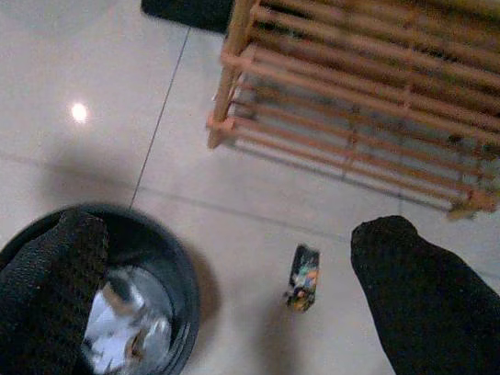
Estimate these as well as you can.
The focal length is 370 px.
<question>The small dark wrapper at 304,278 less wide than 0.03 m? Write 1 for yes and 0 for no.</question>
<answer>0</answer>
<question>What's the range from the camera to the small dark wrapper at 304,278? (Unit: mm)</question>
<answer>Depth: 668 mm.</answer>
